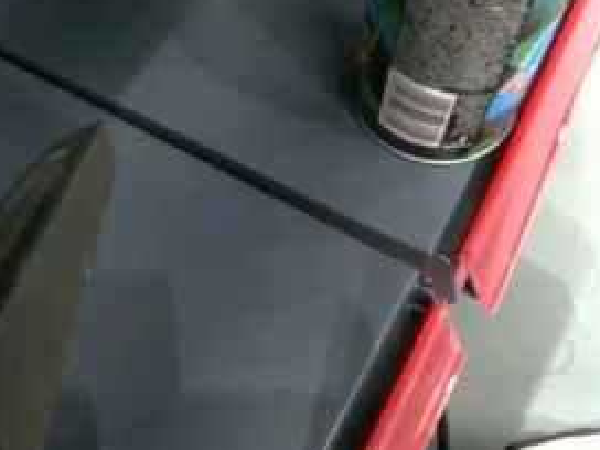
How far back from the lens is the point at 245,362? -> ~24.2 cm
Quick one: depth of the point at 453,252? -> ~26.6 cm
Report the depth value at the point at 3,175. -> ~27.2 cm
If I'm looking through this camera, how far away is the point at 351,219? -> ~26.5 cm
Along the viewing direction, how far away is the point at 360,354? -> ~24.2 cm
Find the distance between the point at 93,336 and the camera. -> ~24.6 cm
